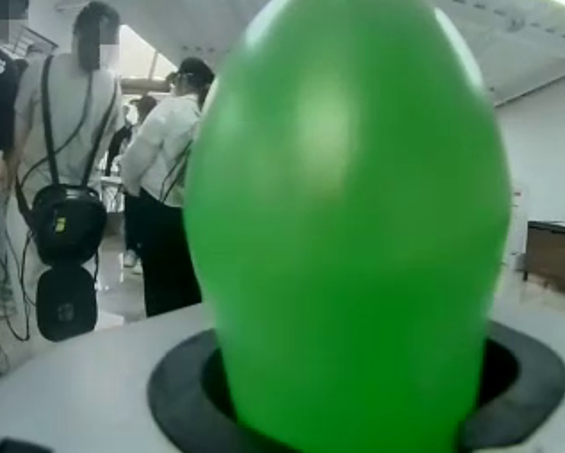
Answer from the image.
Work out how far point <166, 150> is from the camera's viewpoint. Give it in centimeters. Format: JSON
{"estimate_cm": 115.5}

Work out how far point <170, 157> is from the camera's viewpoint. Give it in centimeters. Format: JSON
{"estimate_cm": 116.4}

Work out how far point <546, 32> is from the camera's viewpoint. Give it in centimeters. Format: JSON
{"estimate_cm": 144.1}

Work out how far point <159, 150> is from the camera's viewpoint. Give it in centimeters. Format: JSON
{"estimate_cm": 115.8}

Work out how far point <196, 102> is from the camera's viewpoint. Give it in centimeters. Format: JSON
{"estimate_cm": 120.9}

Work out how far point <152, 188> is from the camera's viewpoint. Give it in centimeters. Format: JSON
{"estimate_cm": 120.4}

